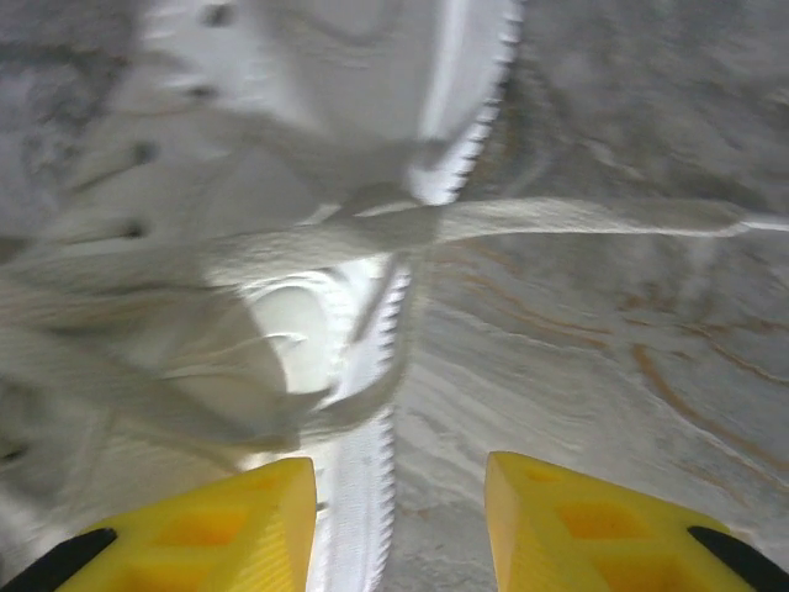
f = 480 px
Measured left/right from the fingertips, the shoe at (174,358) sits 4.0 cm to the left.
